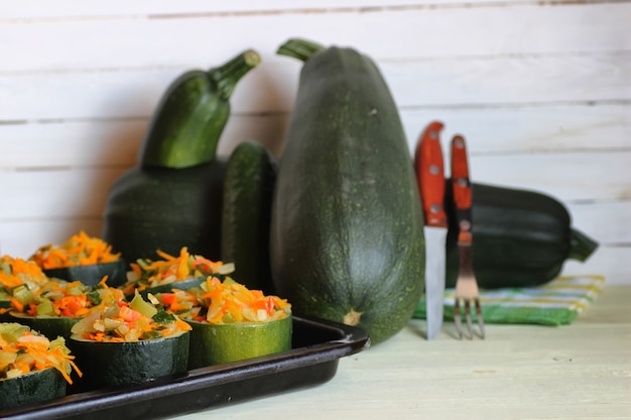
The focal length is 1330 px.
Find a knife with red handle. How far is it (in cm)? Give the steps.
Position in the image: (432, 220)
Edges: (430, 123), (434, 336)
Size in pixels = sqrt((434 - 430)**2 + (336 - 123)**2) = 213 px
Real size ~ 21.7 cm
Depth = focal length * real size / size in pixels = 1330 * 21.7 / 213 = 135.5 cm
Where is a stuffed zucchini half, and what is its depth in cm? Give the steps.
Position in the image: (231, 321)
Edges: (156, 298), (291, 332)
Size in pixels = sqrt((291 - 156)**2 + (332 - 298)**2) = 139 px
Real size ~ 11.2 cm
Depth = focal length * real size / size in pixels = 1330 * 11.2 / 139 = 107.2 cm
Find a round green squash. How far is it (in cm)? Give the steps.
Position in the image: (166, 212)
Edges: (103, 226), (222, 199)
Size in pixels = sqrt((222 - 103)**2 + (226 - 199)**2) = 122 px
Real size ~ 13.1 cm
Depth = focal length * real size / size in pixels = 1330 * 13.1 / 122 = 142.8 cm
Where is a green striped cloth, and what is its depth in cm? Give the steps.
Position in the image: (532, 301)
Edges: (413, 315), (601, 289)
Size in pixels = sqrt((601 - 413)**2 + (315 - 289)**2) = 190 px
Real size ~ 19.9 cm
Depth = focal length * real size / size in pixels = 1330 * 19.9 / 190 = 139.3 cm
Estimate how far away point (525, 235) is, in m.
1.46
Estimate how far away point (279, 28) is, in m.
1.57
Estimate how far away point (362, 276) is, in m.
1.18
